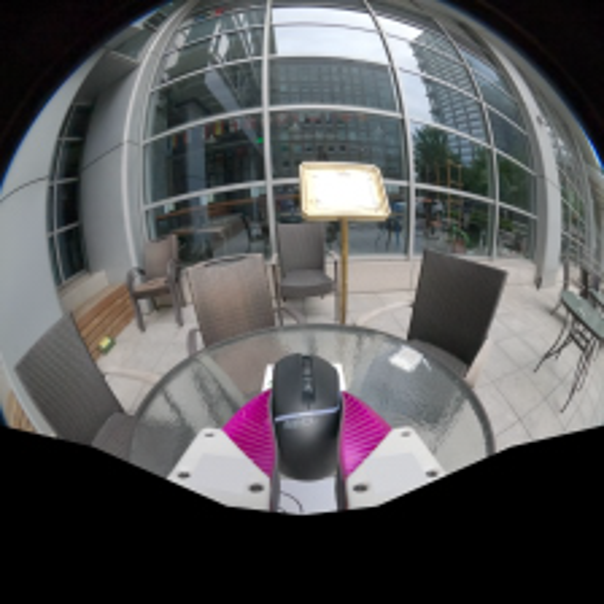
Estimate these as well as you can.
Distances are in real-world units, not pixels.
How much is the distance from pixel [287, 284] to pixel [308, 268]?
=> 0.52 metres.
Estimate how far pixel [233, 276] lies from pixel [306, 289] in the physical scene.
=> 0.91 metres.
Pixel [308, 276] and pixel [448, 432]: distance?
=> 2.12 metres.
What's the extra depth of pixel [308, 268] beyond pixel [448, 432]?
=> 2.27 metres.
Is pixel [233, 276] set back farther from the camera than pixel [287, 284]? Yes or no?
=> No.
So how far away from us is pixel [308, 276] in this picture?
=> 2.42 metres.
